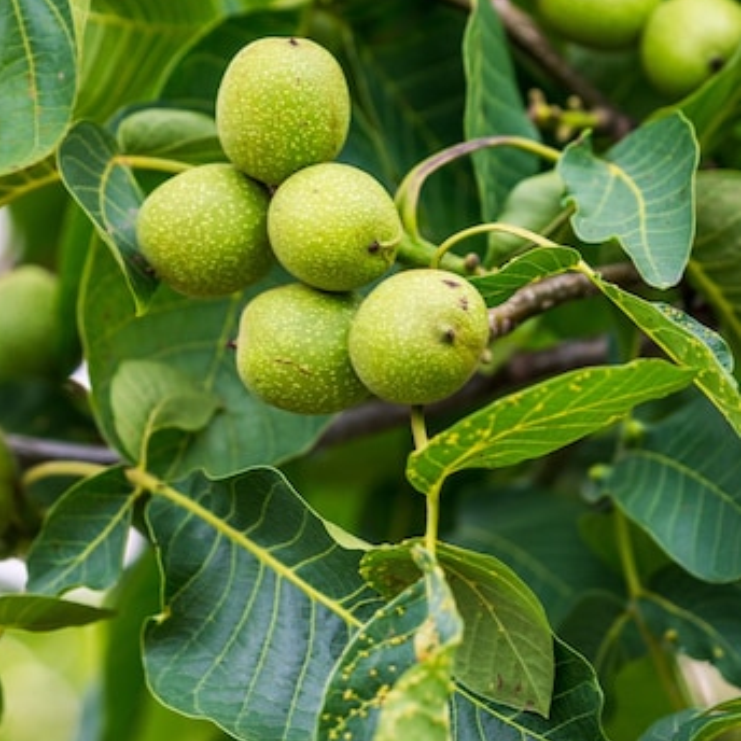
Measured across, the small green walnut seen at <283, 106> comes to 3.9cm.
